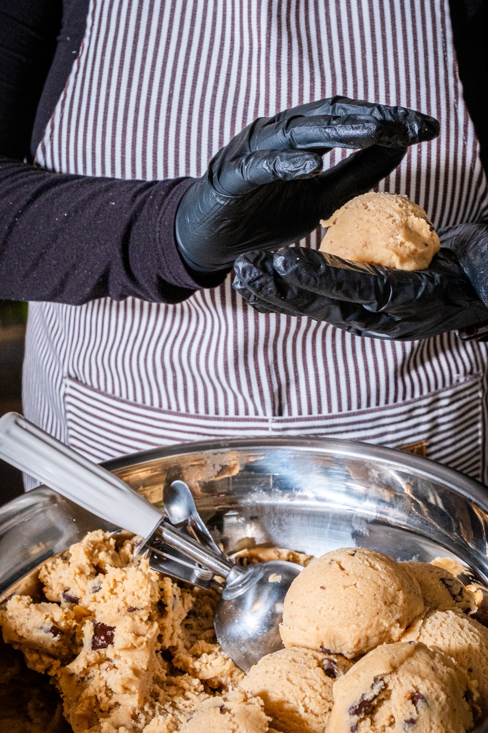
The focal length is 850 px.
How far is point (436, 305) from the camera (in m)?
0.538
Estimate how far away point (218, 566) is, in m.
0.542
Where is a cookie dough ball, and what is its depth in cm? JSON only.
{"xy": [350, 603], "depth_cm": 47.6}
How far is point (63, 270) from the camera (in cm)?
63.5
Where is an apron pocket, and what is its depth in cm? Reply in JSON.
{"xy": [371, 425], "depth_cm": 68.6}
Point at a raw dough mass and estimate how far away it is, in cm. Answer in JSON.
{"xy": [382, 231], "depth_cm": 53.6}
